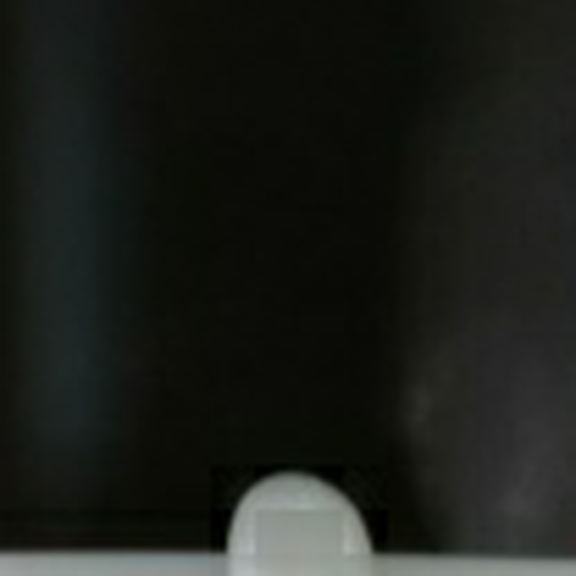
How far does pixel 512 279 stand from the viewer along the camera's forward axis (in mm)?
190

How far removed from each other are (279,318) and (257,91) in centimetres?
2.9

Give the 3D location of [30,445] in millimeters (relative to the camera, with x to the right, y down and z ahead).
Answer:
(-56, 19, 185)

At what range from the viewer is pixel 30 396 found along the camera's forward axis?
18.2cm

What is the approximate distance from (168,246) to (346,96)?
40 millimetres

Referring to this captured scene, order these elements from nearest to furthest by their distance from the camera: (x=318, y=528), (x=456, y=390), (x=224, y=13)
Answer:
(x=318, y=528) → (x=224, y=13) → (x=456, y=390)

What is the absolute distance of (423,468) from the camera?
19.8 centimetres

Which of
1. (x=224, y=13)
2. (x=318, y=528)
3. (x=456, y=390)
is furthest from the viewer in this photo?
(x=456, y=390)

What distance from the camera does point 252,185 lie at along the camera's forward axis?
0.582ft

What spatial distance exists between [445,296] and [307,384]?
1.23 inches

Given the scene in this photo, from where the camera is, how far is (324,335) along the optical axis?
188 millimetres

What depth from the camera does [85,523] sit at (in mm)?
191

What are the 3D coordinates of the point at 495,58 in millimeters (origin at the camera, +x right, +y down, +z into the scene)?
(41, -26, 178)

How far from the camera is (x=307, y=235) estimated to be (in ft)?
0.595

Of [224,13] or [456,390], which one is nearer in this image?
[224,13]

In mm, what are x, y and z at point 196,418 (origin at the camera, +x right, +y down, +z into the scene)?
(-20, 16, 188)

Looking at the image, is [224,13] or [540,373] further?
[540,373]

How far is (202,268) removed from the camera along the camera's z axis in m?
0.180

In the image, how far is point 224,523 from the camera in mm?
195

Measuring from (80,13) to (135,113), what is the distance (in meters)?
0.015

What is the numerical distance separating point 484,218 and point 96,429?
0.086 m
